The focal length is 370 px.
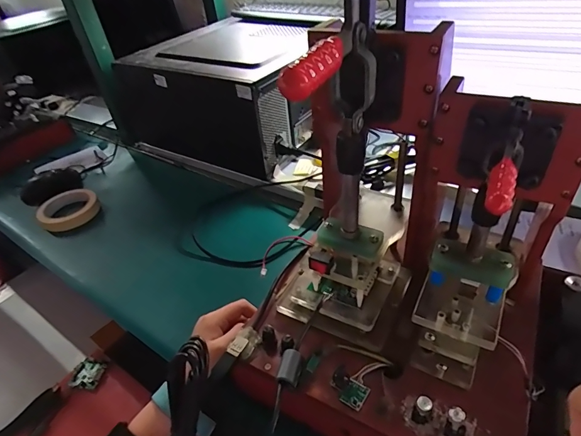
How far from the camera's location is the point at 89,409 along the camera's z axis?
25.00 inches

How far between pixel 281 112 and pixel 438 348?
1.519 feet

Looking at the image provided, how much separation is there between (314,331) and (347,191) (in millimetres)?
140

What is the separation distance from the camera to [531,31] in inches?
18.52

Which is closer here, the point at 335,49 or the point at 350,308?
the point at 335,49

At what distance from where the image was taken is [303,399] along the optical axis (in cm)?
32.1

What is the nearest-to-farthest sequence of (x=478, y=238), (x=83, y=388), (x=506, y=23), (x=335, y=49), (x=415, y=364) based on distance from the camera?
(x=335, y=49) < (x=478, y=238) < (x=415, y=364) < (x=506, y=23) < (x=83, y=388)

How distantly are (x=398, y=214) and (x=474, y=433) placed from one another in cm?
20.9

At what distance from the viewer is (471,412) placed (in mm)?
296

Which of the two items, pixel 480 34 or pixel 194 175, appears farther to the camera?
pixel 194 175

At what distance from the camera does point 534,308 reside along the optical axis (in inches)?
14.28

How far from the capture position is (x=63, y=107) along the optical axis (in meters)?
1.046

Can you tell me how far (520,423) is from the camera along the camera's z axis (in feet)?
0.938

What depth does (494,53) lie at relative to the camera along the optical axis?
505 mm

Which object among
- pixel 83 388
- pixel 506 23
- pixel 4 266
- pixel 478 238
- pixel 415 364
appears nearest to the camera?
pixel 478 238

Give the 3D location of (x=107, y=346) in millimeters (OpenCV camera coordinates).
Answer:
(-371, 261, 764)

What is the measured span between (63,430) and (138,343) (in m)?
0.201

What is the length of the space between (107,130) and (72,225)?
356 millimetres

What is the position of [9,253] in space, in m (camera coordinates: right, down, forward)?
(-0.751, 0.095, 1.007)

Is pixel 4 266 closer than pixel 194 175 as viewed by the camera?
No

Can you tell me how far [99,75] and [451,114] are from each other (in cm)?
75.4

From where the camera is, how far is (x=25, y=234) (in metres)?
0.657

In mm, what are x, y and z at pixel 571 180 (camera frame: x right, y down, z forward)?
(205, -27, 272)
